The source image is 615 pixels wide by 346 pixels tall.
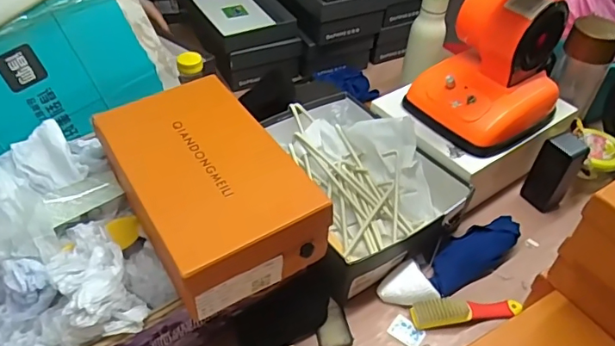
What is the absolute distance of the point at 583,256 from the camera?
1.856ft

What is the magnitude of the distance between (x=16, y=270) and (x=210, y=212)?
23.4 cm

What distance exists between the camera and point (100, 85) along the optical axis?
0.720 meters

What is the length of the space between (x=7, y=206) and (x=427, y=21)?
749 mm

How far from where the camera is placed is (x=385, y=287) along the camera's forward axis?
72.2 centimetres

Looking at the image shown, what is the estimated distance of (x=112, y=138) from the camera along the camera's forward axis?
0.617 meters

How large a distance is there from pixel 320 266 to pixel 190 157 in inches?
9.79

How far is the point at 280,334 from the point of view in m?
0.686

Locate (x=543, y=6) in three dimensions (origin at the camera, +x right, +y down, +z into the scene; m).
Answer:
(0.334, -0.236, 0.728)

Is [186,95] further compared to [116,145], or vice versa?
[186,95]

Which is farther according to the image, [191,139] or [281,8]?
[281,8]

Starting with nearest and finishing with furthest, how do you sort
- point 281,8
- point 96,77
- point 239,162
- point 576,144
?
point 239,162
point 96,77
point 576,144
point 281,8

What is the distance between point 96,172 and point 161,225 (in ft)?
0.708

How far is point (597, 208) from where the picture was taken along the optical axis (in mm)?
520

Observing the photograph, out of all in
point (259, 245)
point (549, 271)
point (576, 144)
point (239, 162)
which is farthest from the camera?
point (576, 144)

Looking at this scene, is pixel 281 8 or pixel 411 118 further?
pixel 281 8

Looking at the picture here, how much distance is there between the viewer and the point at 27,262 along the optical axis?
1.898ft

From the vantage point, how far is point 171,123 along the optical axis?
0.635 m

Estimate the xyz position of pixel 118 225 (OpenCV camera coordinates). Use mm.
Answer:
(-227, 63, 617)

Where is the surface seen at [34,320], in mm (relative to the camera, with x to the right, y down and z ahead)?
(-303, 164, 570)

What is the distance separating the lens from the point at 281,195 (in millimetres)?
547

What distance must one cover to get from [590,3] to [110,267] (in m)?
0.971

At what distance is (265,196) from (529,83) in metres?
0.496
